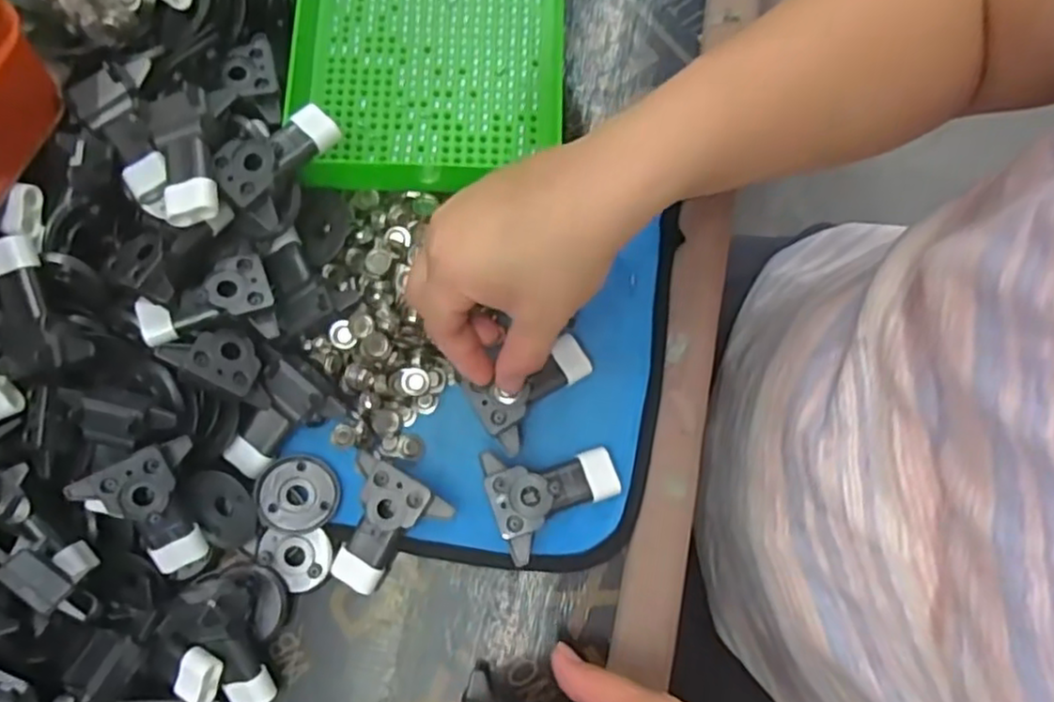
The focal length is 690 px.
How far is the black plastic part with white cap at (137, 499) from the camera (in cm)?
34.0
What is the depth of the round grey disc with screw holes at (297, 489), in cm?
36.1
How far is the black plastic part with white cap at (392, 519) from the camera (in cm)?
34.9
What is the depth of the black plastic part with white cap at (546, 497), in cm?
34.2
